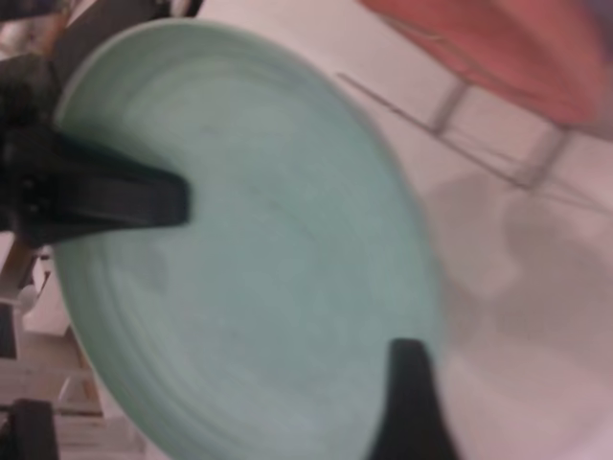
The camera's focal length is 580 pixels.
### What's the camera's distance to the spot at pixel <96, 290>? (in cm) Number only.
29

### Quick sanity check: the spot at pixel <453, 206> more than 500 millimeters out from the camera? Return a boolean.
False

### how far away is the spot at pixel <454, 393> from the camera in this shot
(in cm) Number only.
33

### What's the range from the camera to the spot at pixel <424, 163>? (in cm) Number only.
39

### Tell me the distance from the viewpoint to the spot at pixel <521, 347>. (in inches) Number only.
12

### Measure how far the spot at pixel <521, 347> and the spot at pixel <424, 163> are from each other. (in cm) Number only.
14

